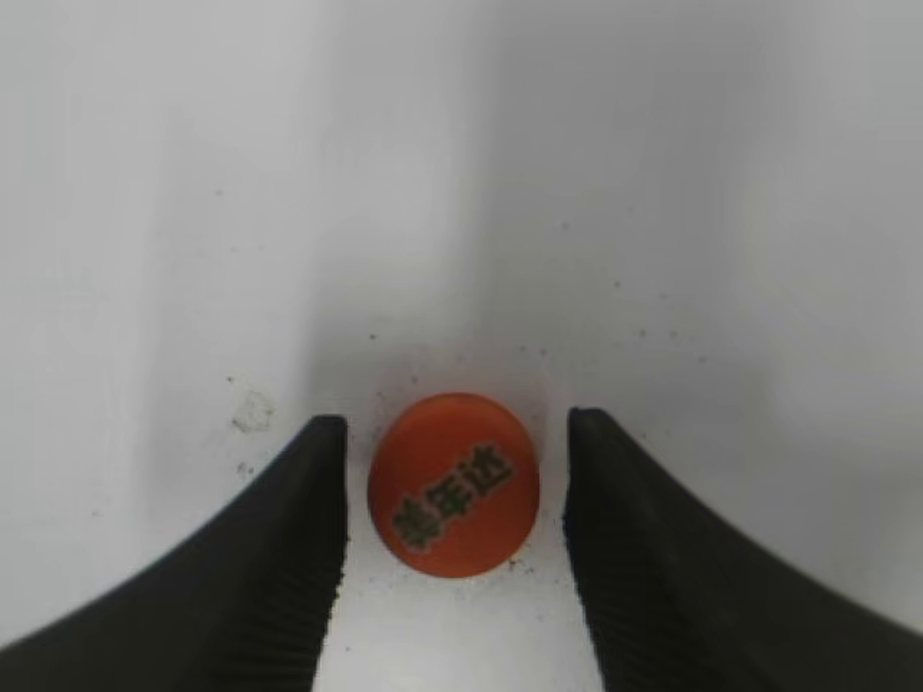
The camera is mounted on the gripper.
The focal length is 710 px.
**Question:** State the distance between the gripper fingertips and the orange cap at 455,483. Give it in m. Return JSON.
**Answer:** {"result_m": 0.013}

